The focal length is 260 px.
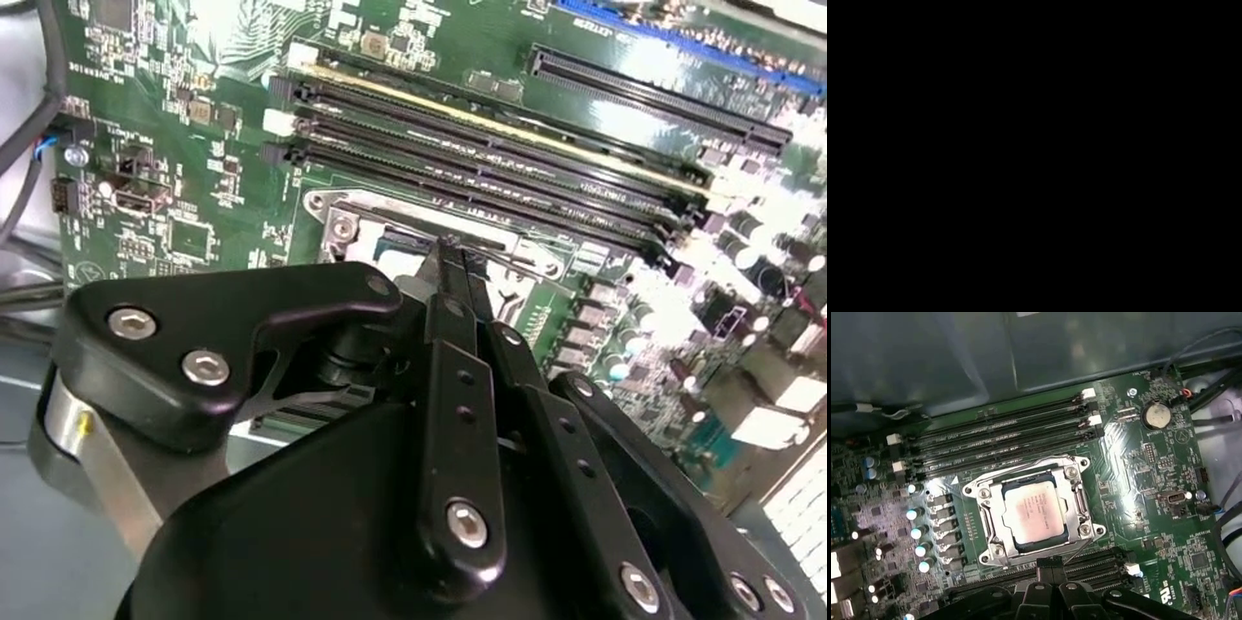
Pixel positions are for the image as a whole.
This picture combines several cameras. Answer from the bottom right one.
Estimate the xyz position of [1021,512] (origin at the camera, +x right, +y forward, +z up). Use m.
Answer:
(-0.010, 0.195, -0.033)

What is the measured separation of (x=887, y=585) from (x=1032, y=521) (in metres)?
0.120

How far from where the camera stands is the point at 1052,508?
0.641ft

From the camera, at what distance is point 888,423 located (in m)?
0.191

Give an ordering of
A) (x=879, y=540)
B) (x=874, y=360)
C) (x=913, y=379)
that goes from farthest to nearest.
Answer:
1. (x=879, y=540)
2. (x=913, y=379)
3. (x=874, y=360)

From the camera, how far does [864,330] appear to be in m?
0.092

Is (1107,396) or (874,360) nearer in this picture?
(874,360)

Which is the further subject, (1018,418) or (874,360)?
(1018,418)

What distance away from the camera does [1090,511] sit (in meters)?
0.204

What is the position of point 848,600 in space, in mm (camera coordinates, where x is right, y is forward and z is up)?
(-136, 183, -96)

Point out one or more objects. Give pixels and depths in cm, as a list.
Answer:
- cpu (1035,514): 19.5 cm
- motherboard socket (992,505): 19.9 cm

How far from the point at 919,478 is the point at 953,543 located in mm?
57

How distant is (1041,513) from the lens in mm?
195

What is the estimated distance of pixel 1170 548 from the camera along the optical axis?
20.6 centimetres

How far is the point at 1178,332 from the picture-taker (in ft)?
0.514

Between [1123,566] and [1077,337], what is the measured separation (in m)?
0.161

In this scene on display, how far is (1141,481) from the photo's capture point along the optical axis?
0.675 ft

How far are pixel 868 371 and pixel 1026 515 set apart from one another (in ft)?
0.436
